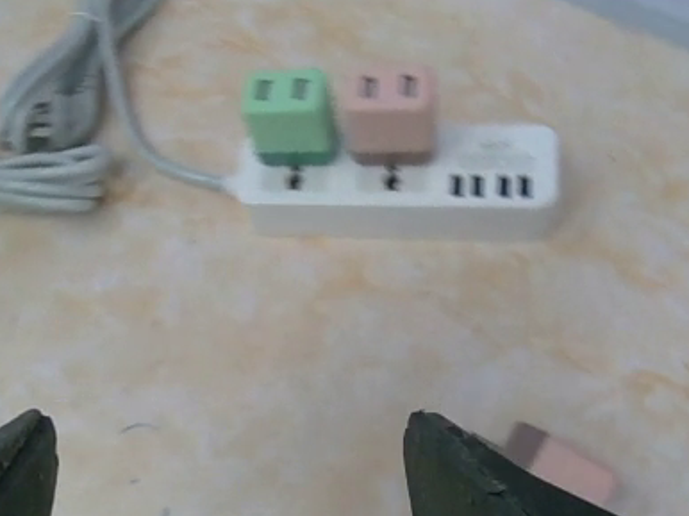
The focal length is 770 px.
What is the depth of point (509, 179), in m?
0.372
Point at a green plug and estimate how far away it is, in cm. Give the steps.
Pixel: (284, 106)
Edges: (280, 70), (297, 165)
Apparent size = √((297 − 280)² + (165 − 70)²) = 97 px
Actual size ≈ 4.8 cm
Distance from the camera = focal length × actual size ÷ apparent size = 770 × 4.8 ÷ 97 = 38.1 cm
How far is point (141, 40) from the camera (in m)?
0.505
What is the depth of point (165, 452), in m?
0.386
